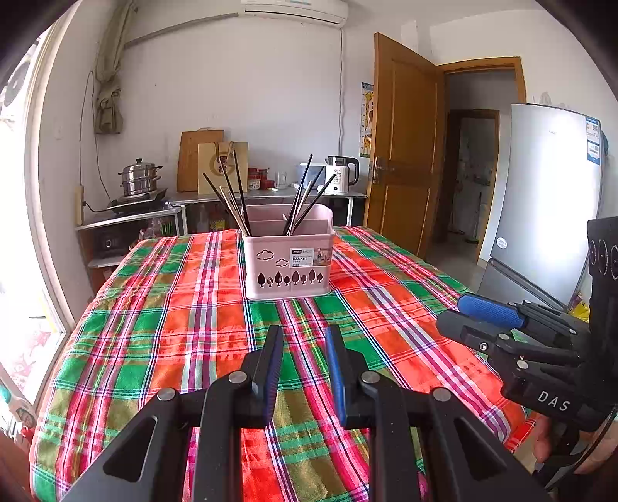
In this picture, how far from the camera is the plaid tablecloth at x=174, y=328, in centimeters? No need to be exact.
30
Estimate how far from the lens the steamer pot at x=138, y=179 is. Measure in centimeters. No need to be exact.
107
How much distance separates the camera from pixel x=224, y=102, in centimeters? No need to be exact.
129
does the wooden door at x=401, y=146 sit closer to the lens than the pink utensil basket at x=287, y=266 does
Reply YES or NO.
NO.
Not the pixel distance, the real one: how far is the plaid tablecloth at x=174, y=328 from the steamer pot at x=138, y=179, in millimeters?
1270
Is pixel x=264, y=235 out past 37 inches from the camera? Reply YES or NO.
NO.
